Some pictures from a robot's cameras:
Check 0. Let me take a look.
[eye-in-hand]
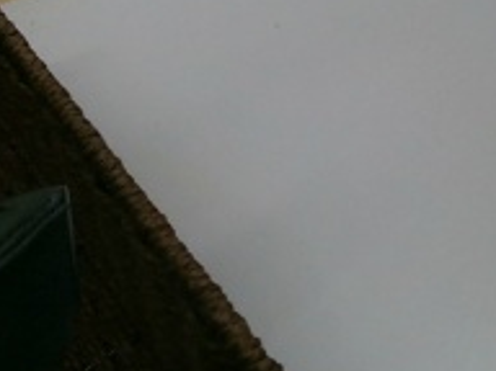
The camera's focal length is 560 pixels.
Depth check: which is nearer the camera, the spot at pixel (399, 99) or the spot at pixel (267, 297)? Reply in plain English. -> Between the spot at pixel (399, 99) and the spot at pixel (267, 297), the one that comes first in depth is the spot at pixel (267, 297).
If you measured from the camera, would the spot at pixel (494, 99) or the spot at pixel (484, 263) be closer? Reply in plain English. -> In the depth comparison of the spot at pixel (494, 99) and the spot at pixel (484, 263), the closer one is the spot at pixel (484, 263).
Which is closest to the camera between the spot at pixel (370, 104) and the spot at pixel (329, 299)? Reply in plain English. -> Between the spot at pixel (370, 104) and the spot at pixel (329, 299), the lens is nearest to the spot at pixel (329, 299).
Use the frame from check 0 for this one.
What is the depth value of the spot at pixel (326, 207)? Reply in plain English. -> The image puts the spot at pixel (326, 207) at a depth of 285 mm.
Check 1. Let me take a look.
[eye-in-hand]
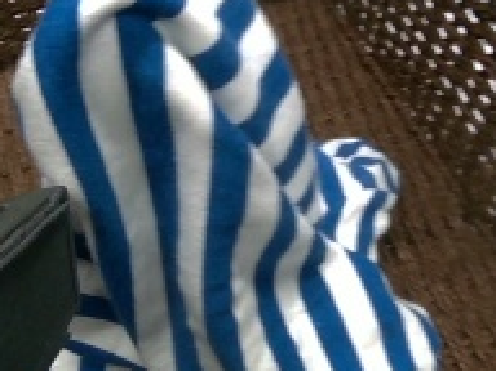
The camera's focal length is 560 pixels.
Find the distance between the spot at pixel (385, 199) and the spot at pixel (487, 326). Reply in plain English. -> The vector from the spot at pixel (385, 199) to the spot at pixel (487, 326) has a length of 73 mm.
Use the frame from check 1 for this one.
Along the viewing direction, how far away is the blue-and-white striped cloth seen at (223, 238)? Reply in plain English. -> From where the picture was taken, the blue-and-white striped cloth seen at (223, 238) is about 133 mm away.
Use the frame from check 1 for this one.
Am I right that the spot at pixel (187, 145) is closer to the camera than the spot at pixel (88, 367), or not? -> Yes
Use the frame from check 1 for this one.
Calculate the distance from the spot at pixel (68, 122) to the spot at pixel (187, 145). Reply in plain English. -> From the spot at pixel (68, 122) to the spot at pixel (187, 145) it is 24 mm.
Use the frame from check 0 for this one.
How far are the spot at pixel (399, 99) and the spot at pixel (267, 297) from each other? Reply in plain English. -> The estimated distance from the spot at pixel (267, 297) to the spot at pixel (399, 99) is 153 mm.
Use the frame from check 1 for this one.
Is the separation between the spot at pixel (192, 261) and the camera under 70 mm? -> No
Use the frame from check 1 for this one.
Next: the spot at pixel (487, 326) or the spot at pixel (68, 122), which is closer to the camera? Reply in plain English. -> Of the spot at pixel (487, 326) and the spot at pixel (68, 122), the camera is closer to the spot at pixel (68, 122).
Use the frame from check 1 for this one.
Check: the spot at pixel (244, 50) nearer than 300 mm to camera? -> Yes
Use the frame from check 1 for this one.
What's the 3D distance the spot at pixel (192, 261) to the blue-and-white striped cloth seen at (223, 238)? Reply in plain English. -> As the crow flies, the spot at pixel (192, 261) to the blue-and-white striped cloth seen at (223, 238) is 9 mm.
